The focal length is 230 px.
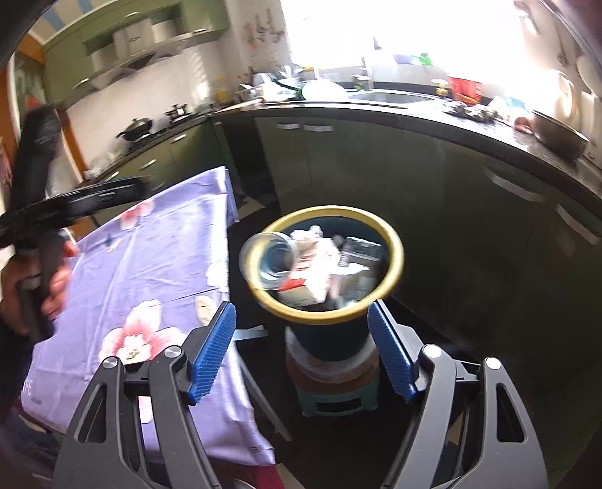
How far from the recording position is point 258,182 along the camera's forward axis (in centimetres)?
150.4

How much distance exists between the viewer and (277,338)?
0.93 meters

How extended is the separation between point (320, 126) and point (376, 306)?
2.394 ft

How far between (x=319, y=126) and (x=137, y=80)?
2130 millimetres

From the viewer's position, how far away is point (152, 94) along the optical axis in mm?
1548

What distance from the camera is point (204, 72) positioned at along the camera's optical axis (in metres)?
1.73

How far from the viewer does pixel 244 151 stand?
1.39m

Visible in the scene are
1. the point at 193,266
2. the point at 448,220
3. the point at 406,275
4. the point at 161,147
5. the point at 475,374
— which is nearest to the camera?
the point at 475,374

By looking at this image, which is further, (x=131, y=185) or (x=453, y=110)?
(x=453, y=110)

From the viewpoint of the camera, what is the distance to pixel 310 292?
30.2 cm

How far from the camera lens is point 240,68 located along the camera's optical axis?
5.256ft

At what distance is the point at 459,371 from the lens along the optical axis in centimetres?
6.2

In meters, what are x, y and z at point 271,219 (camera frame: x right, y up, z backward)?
(-0.188, 0.200, -1.583)

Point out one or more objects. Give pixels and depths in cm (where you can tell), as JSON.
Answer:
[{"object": "clear plastic cup", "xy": [268, 259]}, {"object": "red-and-white carton", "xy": [312, 278], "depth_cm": 31.3}, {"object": "yellow-rimmed bin", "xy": [391, 241], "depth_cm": 32.5}]

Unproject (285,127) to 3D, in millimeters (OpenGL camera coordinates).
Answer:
(-53, 482, -842)

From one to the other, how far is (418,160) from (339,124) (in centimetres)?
27.1

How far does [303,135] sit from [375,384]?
86.1 centimetres

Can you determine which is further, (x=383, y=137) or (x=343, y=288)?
(x=383, y=137)
